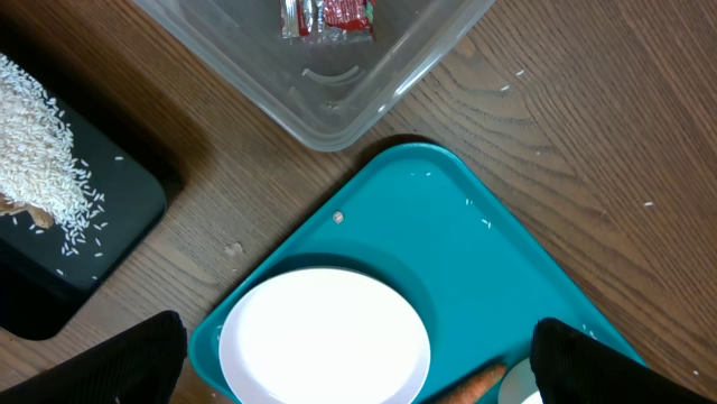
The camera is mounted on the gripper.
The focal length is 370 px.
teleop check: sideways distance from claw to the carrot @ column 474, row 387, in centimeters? 10.9 centimeters right or so.
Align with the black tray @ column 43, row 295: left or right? That's left.
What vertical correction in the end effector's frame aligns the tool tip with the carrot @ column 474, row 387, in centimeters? In the gripper's own frame, the vertical correction needed to align with the carrot @ column 474, row 387 is 23.5 centimeters down.
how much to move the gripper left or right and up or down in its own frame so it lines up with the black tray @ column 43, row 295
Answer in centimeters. The gripper should go 27.7 centimeters left and 13.9 centimeters down.
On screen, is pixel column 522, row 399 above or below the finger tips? Pixel column 522, row 399 appears below the finger tips in the picture.
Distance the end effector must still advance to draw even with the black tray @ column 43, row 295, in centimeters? Estimated 17.6 centimeters.
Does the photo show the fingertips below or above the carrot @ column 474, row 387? In the photo, the fingertips are above the carrot @ column 474, row 387.
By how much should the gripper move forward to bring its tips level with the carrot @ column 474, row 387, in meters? Approximately 0.160 meters.
